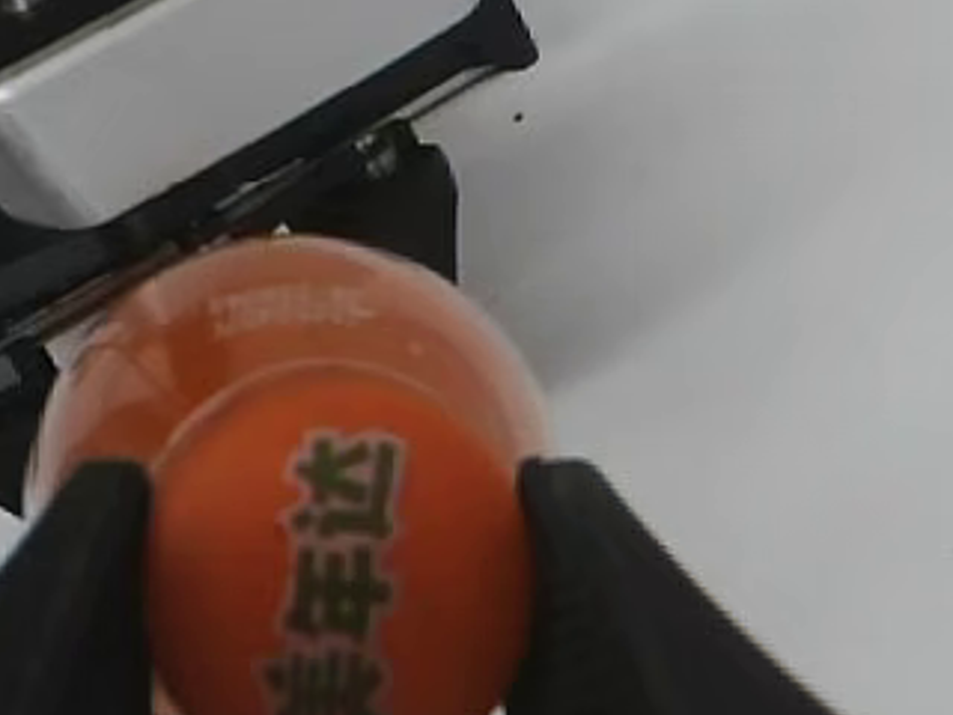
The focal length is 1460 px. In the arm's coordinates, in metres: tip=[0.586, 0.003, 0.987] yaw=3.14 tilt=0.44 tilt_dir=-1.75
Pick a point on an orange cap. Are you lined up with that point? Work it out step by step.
Orange cap: at (340, 567)
Going straight down, the gripper lands at: (341, 585)
Error right in the image ~ -0.002 m
Error up in the image ~ 0.004 m
Image right, in the arm's axes = (cos(yaw), sin(yaw)) = (cos(3.14), sin(3.14)) = (-1.000, 0.002)
Image up, in the arm's axes = (-sin(yaw), cos(yaw)) = (-0.002, -1.000)
Move = error right * image right + error up * image up = -0.002 * (-1.000, 0.002) + 0.004 * (-0.002, -1.000) = (0.002, -0.004) m
Target = tip + move = (0.586, 0.003) + (0.002, -0.004) = (0.588, -0.001) m
Length of the move = sqrt(0.002**2 + (-0.004)**2) = 0.004 m
Lined up (within 0.02 m)? 0.004 < 0.02, so yes
